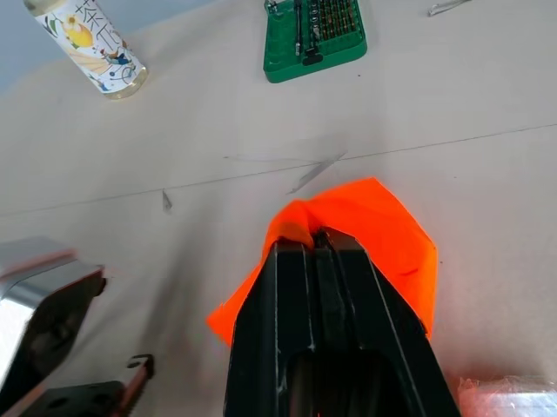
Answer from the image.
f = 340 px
distance from pixel column 526, row 198 to pixel column 527, row 357? In cm, please. -> around 8.9 centimeters
Please tell me the depth of pixel column 181, row 305 as seen from the camera. In cm, please. -> around 23.9 centimeters
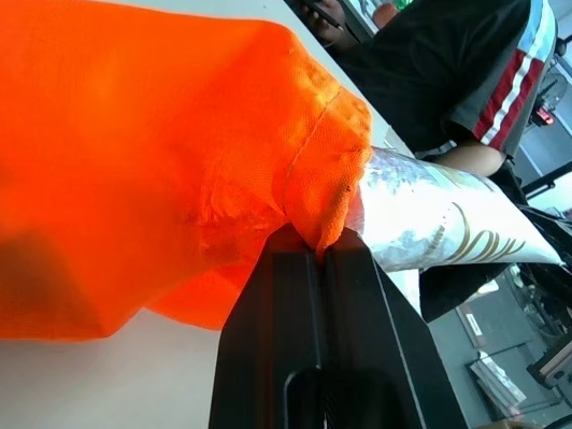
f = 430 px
distance from pixel column 424, row 133 to pixel column 395, row 244? In cm, please. -> around 78.5 centimeters
Please tell me the depth of pixel column 390, row 318 as seen from the camera. In cm, please. -> around 6.5 centimeters
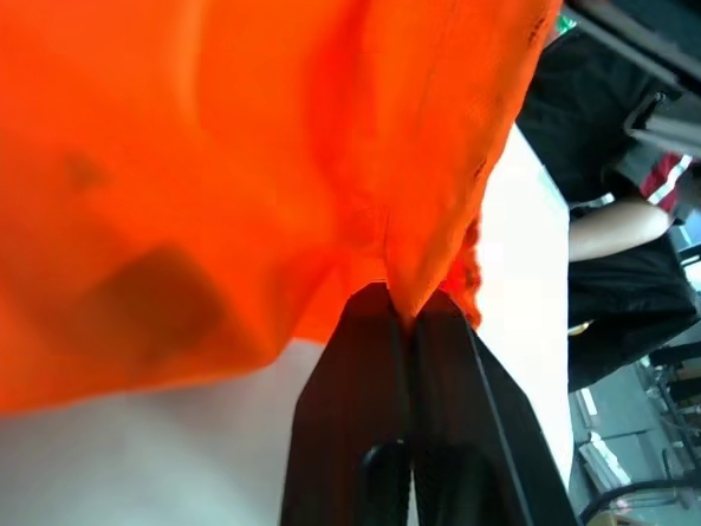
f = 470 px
distance from pixel column 472, row 206 to pixel column 429, row 350? In cm, please. -> around 2.3 centimeters
Please tell me the depth of pixel column 149, row 493 as seen from the camera. In cm, please. -> around 10.1 centimeters
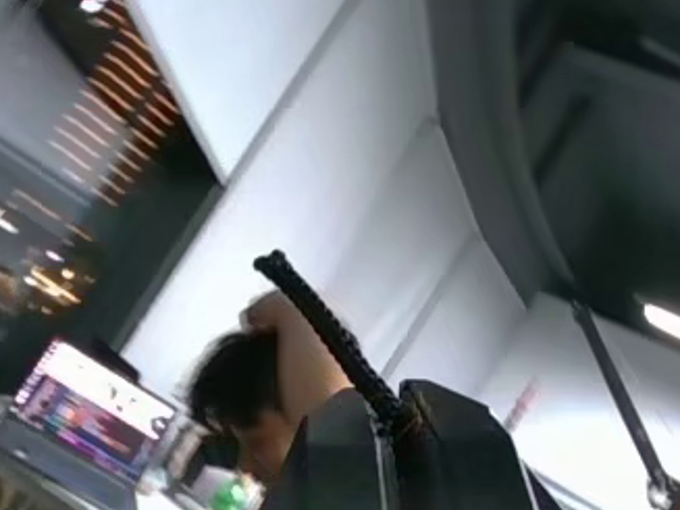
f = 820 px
distance from pixel column 11, row 409 to pixel column 88, row 398? In cm, please. -> around 14.2 centimeters
Please tell me the depth of pixel column 11, row 409 as seen from the camera. In cm, please. -> around 147.6 centimeters
